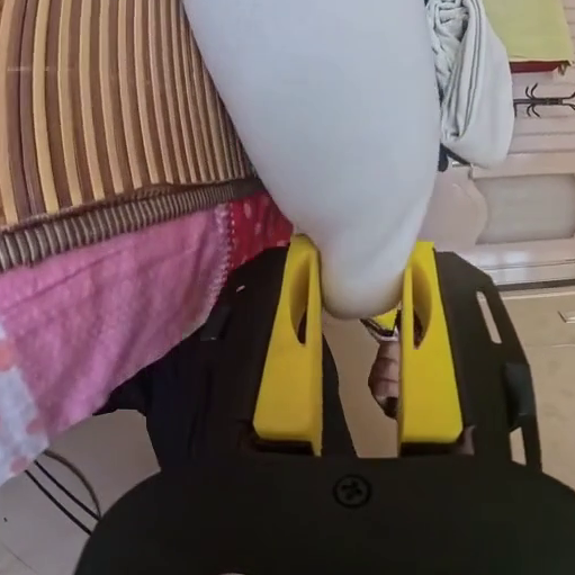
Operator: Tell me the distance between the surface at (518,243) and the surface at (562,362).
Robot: approx. 163.6 centimetres
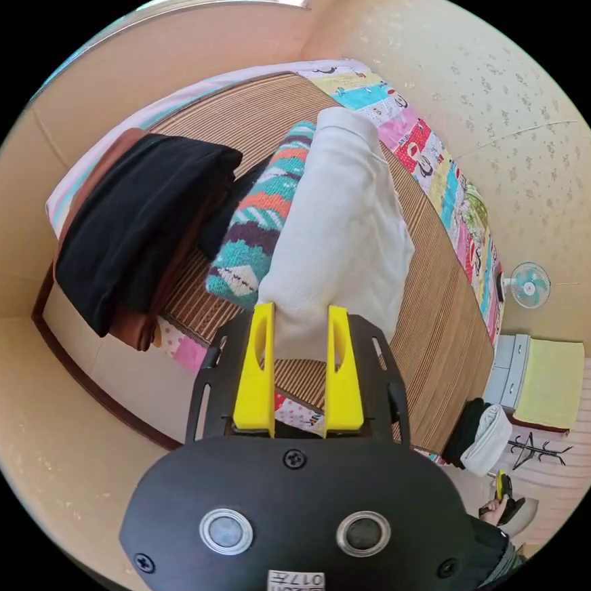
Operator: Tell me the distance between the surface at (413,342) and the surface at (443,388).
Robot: approx. 39.9 centimetres
